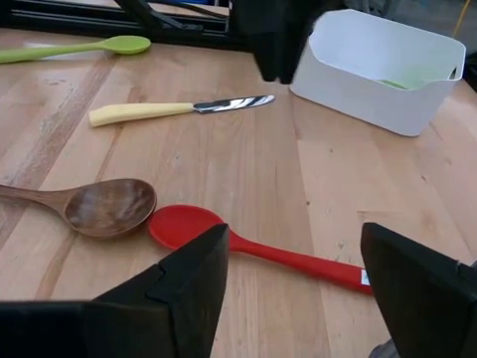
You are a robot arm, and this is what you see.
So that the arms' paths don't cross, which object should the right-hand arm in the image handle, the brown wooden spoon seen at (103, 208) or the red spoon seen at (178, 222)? the red spoon
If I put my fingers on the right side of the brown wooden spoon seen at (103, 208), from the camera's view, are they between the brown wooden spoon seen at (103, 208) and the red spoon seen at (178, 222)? yes
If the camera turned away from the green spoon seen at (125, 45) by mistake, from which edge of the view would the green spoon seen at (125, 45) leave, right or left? left
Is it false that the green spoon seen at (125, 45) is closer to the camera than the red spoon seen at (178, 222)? yes
